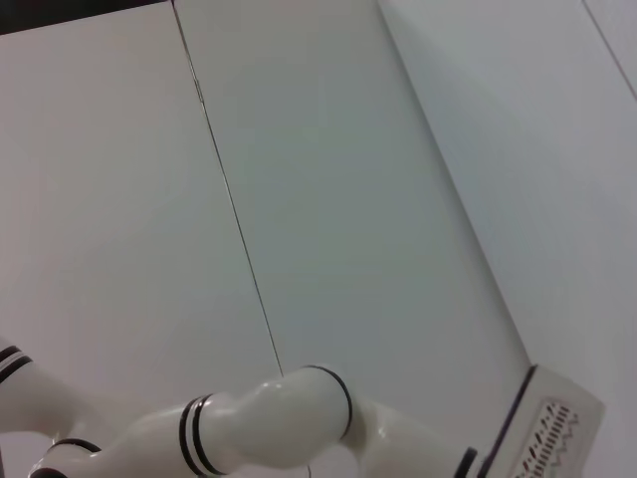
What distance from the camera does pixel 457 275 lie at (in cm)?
106.6

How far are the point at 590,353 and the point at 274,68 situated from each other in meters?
0.740

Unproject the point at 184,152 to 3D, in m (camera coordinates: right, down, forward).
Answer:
(-0.247, -0.154, 1.062)

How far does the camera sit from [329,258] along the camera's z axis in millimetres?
1035

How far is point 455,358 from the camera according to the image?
1010 mm

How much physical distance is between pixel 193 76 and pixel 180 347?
50.3 centimetres

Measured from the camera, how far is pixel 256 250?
1017 millimetres

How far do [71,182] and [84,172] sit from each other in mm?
27

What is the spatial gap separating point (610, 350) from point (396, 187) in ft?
1.483

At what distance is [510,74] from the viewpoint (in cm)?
90.1

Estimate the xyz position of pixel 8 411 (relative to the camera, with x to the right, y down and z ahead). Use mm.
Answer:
(-285, 154, 547)

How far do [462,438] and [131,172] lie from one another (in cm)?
69.8

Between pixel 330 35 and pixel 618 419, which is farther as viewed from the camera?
pixel 330 35

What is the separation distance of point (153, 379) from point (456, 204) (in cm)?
60.6

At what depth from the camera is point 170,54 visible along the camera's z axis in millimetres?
1133

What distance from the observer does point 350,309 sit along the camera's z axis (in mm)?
1009

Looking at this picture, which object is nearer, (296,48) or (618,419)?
(618,419)

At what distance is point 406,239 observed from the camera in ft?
3.519

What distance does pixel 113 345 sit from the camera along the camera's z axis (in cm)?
92.2

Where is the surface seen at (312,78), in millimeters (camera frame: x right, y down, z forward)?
(-26, -312, 1159)
